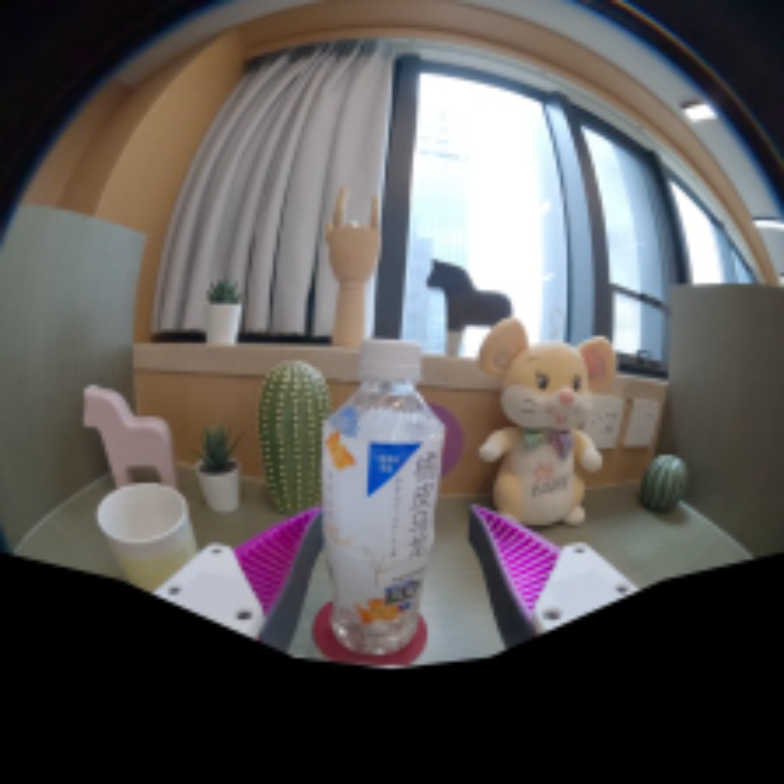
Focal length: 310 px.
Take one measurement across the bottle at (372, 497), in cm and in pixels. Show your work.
Real size ≈ 5.4 cm
Endpoints: (323, 497), (435, 497)
Size in pixels = 435 − 323 = 112 px
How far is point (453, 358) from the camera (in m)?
0.40
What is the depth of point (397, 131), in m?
0.76
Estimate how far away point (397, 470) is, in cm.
12.9
